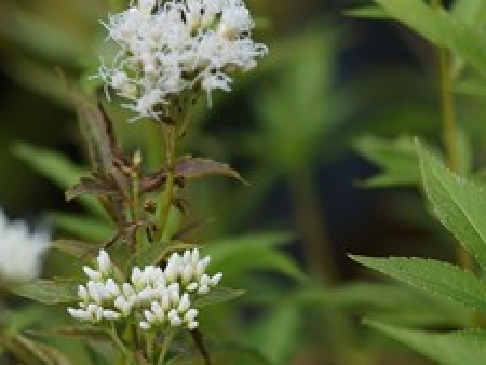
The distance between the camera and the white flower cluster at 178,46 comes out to 0.48 m.
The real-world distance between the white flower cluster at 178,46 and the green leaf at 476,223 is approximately 0.07 m.
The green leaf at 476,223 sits 0.49 m from the camera.
